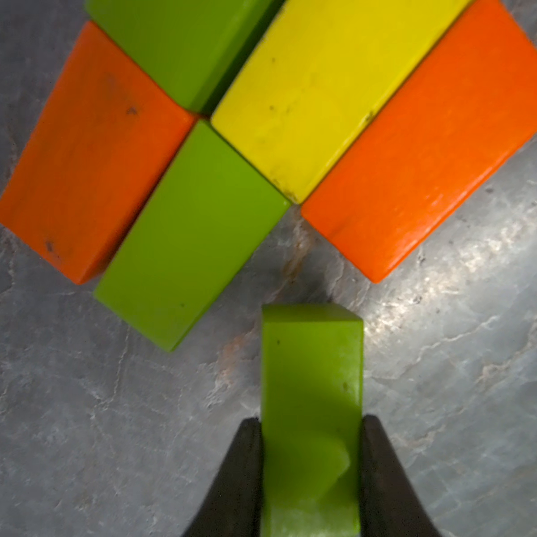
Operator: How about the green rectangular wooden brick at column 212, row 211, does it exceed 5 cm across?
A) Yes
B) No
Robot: B) No
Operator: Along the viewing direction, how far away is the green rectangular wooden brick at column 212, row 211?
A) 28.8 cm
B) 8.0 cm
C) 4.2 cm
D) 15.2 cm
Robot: B) 8.0 cm
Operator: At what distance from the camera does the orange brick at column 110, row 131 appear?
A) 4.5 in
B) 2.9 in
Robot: B) 2.9 in
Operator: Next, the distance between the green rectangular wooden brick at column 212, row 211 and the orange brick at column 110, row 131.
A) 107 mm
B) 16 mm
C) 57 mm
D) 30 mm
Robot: D) 30 mm
